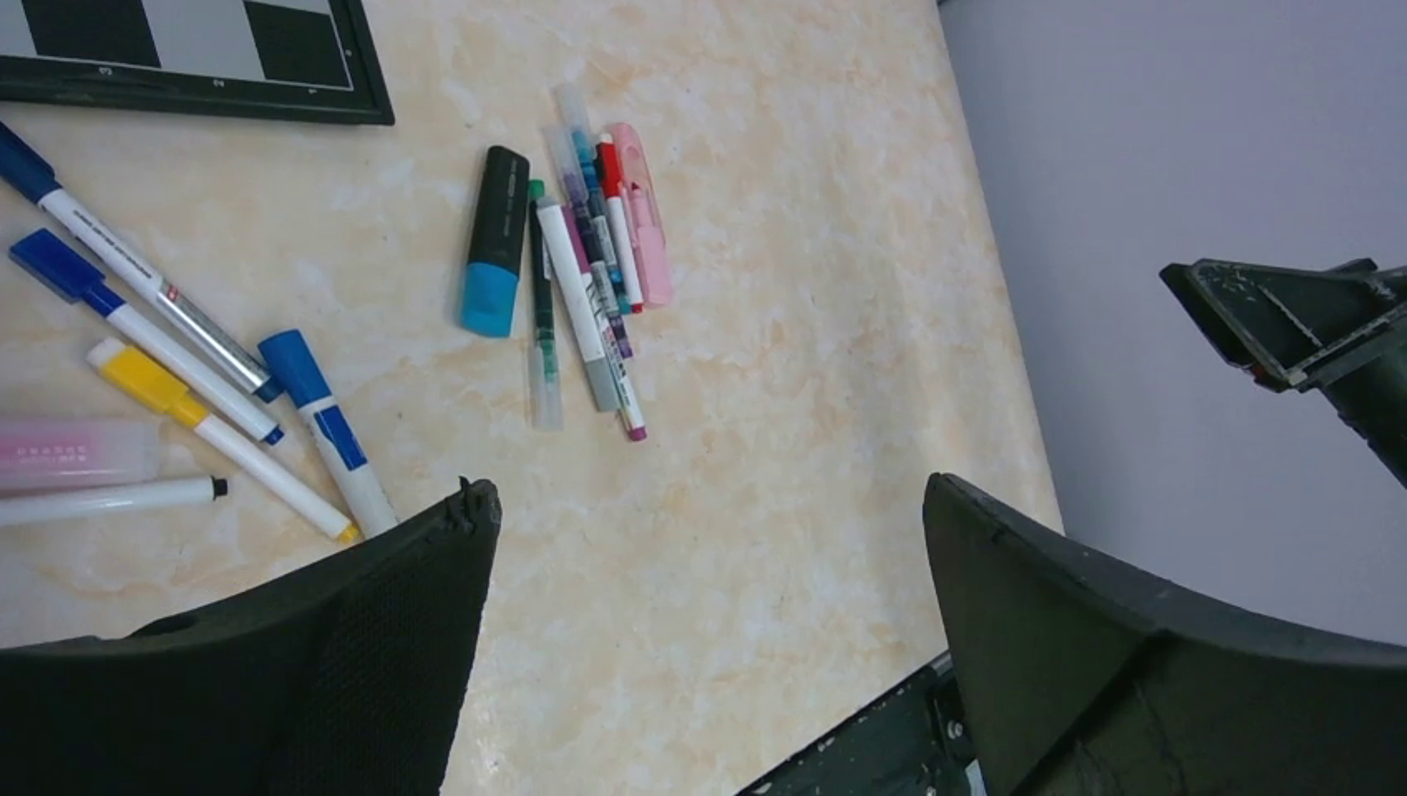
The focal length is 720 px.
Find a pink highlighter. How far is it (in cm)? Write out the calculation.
Location: (652, 257)
Edge pixels: (626, 125), (661, 306)
Apparent span = √((661 - 626)² + (306 - 125)²) = 184 px
Physical span ≈ 12.2 cm
Depth = focal length · physical span / apparent span = 720 · 12.2 / 184 = 47.7 cm
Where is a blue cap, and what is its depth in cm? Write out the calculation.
Location: (286, 352)
Edge pixels: (276, 333), (310, 402)
Apparent span = √((310 - 276)² + (402 - 333)²) = 77 px
Physical span ≈ 3.1 cm
Depth = focal length · physical span / apparent span = 720 · 3.1 / 77 = 29.0 cm
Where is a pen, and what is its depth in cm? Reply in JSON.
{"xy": [213, 340], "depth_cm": 27.7}
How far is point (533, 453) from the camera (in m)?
0.373
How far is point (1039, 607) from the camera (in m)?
0.097
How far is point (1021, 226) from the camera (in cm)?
87.5
